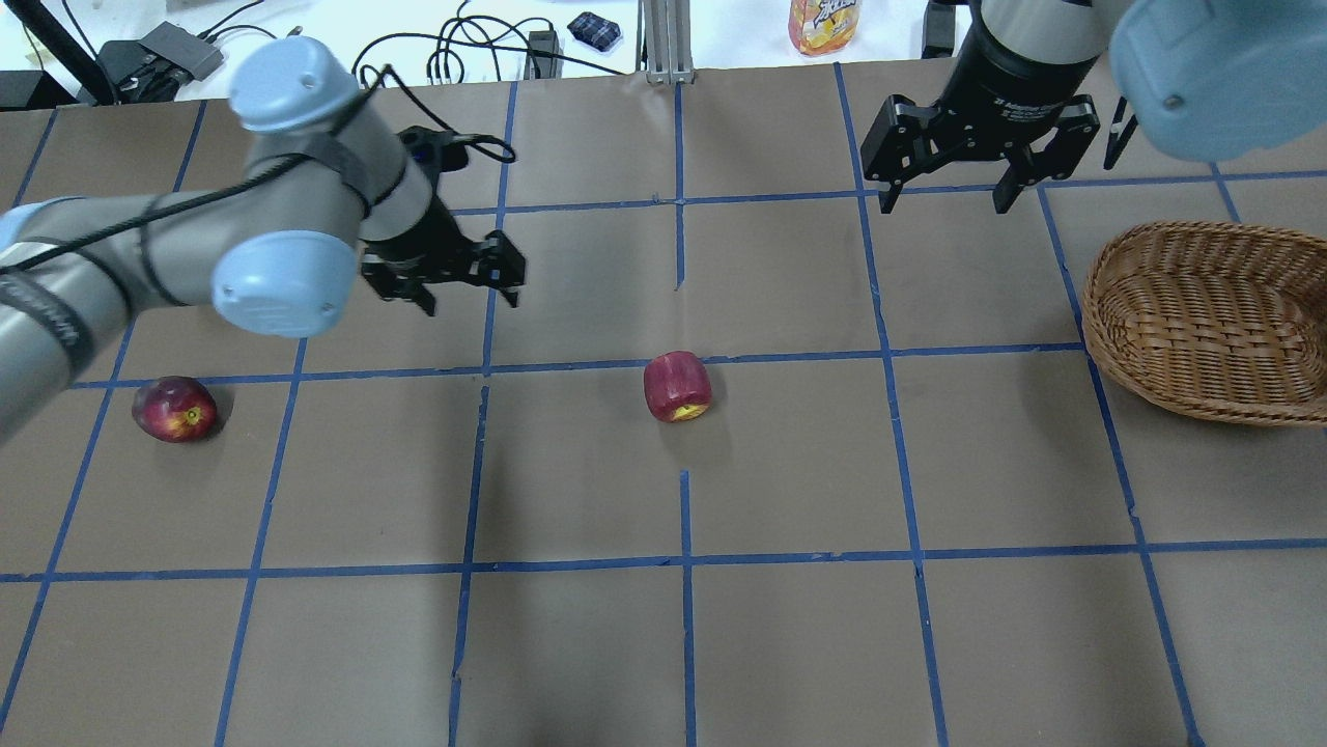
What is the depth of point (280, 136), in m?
0.476
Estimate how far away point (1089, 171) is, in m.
0.963
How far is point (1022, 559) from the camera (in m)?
0.768
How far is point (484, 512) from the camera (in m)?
0.824
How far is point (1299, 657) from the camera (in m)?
0.719
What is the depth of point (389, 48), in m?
1.238
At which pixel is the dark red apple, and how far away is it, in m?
(174, 409), 0.822 m
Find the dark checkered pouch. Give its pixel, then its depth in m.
(601, 34), 1.205 m
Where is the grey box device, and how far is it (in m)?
(156, 67), 1.228 m
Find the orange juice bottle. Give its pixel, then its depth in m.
(816, 27), 1.142 m
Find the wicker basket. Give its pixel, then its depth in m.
(1217, 319), 0.851 m
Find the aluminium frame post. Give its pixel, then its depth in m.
(662, 27), 0.980 m
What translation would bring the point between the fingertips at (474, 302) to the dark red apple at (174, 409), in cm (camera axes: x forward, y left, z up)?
5.6, 35.5, -11.6
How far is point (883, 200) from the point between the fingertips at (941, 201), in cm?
5.2
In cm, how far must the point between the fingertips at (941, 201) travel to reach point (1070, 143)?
10.1
